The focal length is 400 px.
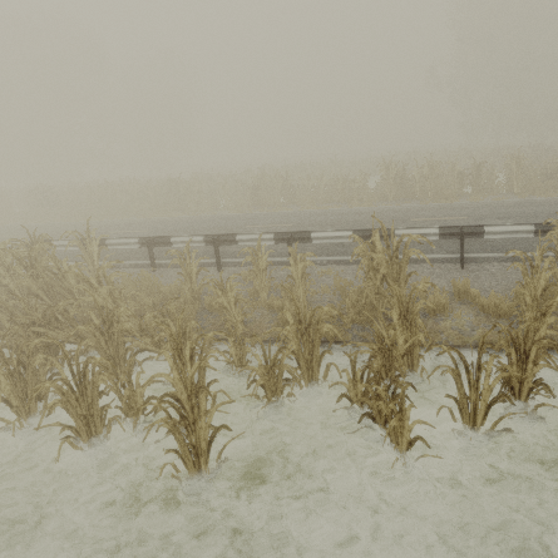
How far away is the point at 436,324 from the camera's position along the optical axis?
6560mm

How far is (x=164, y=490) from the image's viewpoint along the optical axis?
5312mm

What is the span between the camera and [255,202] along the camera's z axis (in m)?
20.7

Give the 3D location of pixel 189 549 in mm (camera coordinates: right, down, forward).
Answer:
(-858, 2714, 4528)

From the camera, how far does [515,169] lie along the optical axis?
1626 centimetres

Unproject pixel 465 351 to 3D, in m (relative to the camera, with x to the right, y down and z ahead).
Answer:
(2.92, 1.11, 6.06)

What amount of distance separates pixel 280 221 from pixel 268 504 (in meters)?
11.2

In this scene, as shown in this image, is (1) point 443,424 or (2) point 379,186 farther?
(2) point 379,186

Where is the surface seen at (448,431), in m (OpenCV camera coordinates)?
(2.28, 2.02, 5.34)

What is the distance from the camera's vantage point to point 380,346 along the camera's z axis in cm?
509

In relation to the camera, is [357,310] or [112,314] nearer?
[112,314]

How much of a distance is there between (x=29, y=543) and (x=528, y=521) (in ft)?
17.2

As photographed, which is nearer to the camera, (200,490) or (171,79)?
(200,490)

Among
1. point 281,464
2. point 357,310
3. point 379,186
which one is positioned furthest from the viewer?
point 379,186

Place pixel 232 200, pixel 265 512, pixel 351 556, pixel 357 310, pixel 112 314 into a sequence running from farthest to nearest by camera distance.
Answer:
pixel 232 200
pixel 357 310
pixel 112 314
pixel 265 512
pixel 351 556

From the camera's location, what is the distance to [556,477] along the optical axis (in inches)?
174

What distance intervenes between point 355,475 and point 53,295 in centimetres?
662

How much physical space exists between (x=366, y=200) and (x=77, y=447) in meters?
15.1

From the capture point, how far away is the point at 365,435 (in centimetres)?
543

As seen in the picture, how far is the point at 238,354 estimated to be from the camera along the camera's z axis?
655 cm

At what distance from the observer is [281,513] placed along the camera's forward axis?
15.4 feet

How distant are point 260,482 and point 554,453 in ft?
11.7
